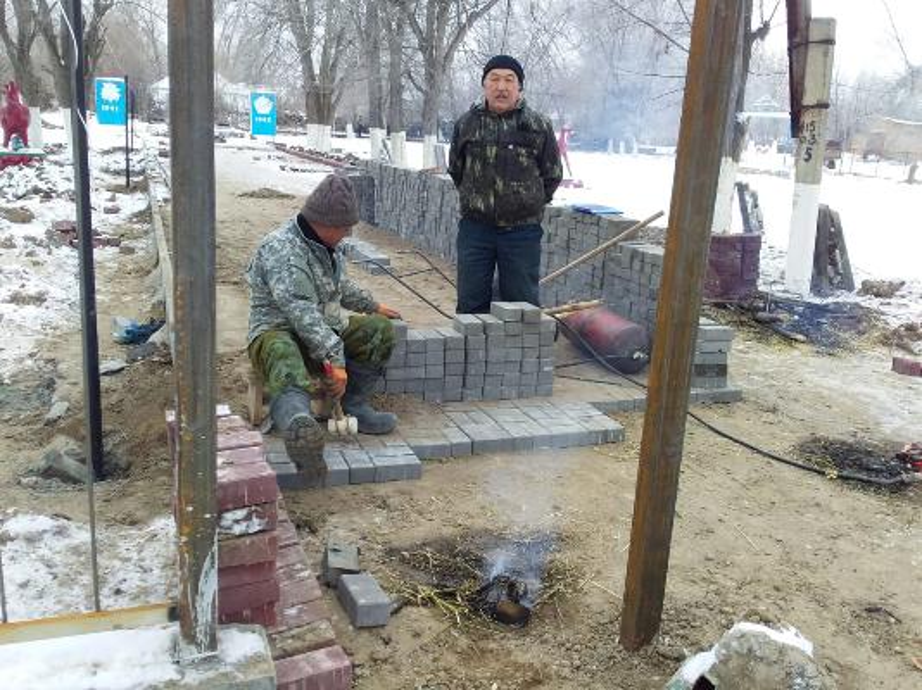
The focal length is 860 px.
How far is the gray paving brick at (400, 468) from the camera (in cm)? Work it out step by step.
Opposite edges: (375, 469), (421, 466)
Physical size ≈ 22.2 cm
Size in the image = √((421 − 375)² + (469 − 466)²) = 46 px
Depth = focal length × physical size ÷ size in the image = 860 × 22.2 ÷ 46 = 415.0 cm
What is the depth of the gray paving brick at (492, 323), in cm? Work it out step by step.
Opposite edges: (476, 316), (505, 333)
Physical size ≈ 19.7 cm
Size in the image = √((505 − 476)² + (333 − 316)²) = 34 px
Depth = focal length × physical size ÷ size in the image = 860 × 19.7 ÷ 34 = 498.3 cm
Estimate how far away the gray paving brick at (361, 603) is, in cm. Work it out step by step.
Opposite edges: (339, 599), (391, 599)
Physical size ≈ 17.9 cm
Size in the image = 391 − 339 = 52 px
Depth = focal length × physical size ÷ size in the image = 860 × 17.9 ÷ 52 = 296.0 cm
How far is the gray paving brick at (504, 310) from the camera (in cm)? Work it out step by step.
Opposite edges: (490, 311), (521, 312)
Physical size ≈ 18.7 cm
Size in the image = √((521 − 490)² + (312 − 311)²) = 31 px
Depth = focal length × physical size ÷ size in the image = 860 × 18.7 ÷ 31 = 518.8 cm
